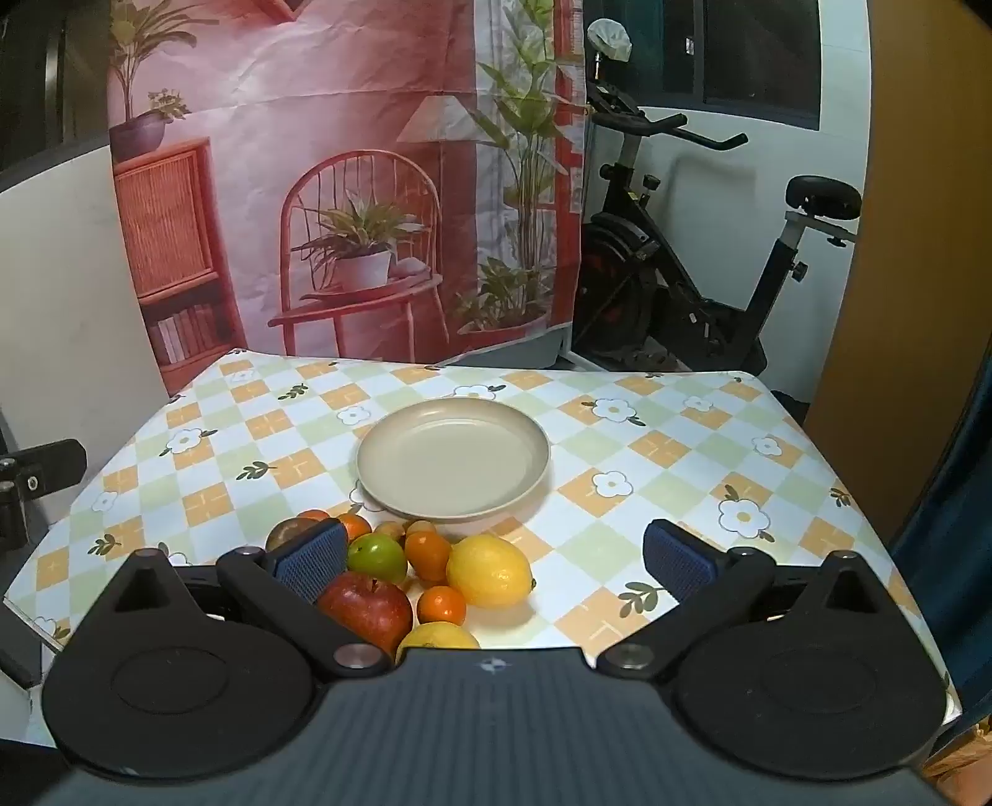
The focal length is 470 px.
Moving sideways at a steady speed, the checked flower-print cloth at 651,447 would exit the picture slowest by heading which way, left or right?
left
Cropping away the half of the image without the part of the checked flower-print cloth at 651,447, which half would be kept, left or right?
right
